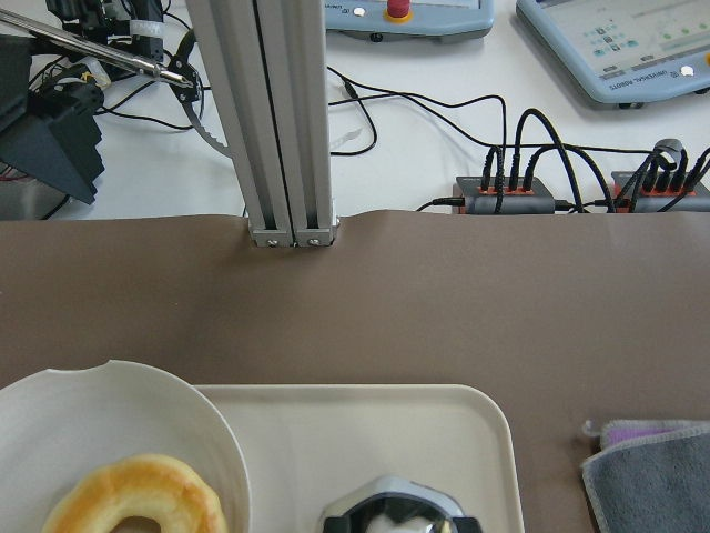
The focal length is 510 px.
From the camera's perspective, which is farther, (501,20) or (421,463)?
(501,20)

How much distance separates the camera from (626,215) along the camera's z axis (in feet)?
1.43

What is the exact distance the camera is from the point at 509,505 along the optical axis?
1.076 ft

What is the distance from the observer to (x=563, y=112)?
2.065ft

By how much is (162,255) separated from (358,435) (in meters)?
0.21

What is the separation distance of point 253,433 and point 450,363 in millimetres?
148

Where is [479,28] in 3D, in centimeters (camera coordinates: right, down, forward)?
(15.8, -30.3, 65.8)

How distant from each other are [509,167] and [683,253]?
201 millimetres

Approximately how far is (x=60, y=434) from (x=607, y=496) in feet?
1.17

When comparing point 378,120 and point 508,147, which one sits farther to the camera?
point 378,120

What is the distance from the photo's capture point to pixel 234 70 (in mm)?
267

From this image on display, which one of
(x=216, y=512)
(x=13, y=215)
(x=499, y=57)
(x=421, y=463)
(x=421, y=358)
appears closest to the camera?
(x=216, y=512)

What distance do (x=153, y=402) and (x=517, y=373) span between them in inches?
9.99

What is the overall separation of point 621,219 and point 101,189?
0.53m

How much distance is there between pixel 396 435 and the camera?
349mm

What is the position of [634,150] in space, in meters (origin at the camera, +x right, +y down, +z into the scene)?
(0.324, -0.134, 0.599)

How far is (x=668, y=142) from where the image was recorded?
494 millimetres

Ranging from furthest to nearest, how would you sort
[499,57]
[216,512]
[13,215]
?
[499,57]
[13,215]
[216,512]

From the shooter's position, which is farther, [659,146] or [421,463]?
[659,146]

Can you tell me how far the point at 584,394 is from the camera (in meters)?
0.37

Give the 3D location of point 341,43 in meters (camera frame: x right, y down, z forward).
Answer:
(-0.020, -0.293, 0.681)

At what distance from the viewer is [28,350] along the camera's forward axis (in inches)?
14.72

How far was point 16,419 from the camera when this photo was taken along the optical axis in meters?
0.32
